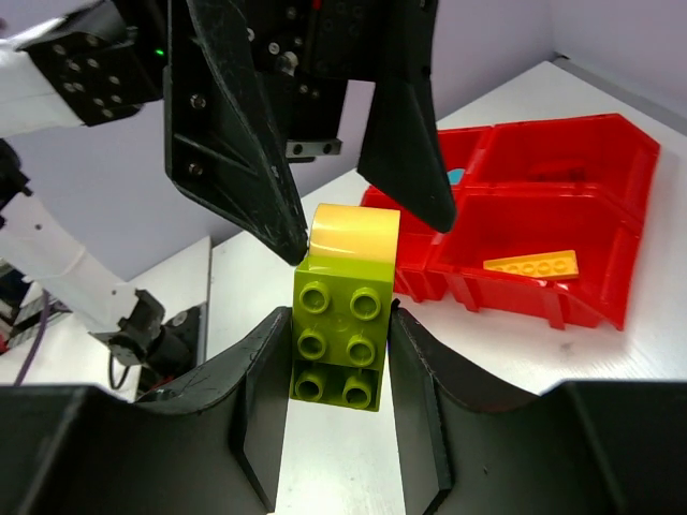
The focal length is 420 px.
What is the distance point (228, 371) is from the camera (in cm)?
8.8

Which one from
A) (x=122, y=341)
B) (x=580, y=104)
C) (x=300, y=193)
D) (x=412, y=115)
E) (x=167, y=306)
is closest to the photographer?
(x=412, y=115)

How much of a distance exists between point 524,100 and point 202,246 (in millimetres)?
645

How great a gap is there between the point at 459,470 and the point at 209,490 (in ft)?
0.125

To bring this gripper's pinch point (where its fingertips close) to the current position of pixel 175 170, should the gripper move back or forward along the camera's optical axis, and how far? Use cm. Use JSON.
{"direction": "forward", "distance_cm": 3.2}

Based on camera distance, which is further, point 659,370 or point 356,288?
point 659,370

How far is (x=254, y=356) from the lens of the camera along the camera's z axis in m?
0.097

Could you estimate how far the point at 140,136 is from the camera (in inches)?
28.15

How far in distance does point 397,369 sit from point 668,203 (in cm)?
48.4

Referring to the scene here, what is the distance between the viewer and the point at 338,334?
136 millimetres

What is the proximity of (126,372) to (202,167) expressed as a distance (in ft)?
2.072

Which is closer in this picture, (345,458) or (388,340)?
(388,340)

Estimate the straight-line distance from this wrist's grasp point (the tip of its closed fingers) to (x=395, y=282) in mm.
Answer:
370

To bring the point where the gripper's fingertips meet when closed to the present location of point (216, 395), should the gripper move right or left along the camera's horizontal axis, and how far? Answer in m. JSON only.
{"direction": "left", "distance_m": 0.021}

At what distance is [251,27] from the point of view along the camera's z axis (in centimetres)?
18.5

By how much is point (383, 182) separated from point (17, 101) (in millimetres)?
248

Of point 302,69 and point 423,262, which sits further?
point 423,262

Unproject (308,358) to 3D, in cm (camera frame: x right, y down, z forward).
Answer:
(-1.0, 3.3, 13.7)

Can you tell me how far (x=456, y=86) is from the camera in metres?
0.767

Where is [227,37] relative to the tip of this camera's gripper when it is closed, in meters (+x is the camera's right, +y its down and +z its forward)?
(-0.040, -0.099, 0.001)

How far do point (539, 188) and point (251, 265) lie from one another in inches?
18.92

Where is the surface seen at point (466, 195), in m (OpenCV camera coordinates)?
(0.146, -0.069, 0.486)

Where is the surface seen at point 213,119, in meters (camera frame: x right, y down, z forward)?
(-0.053, -0.057, 0.177)

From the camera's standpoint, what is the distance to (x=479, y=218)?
503 millimetres

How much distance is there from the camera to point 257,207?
165 mm

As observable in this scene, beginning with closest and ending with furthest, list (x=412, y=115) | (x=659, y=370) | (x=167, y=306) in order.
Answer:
(x=412, y=115)
(x=659, y=370)
(x=167, y=306)

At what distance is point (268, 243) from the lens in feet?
0.533
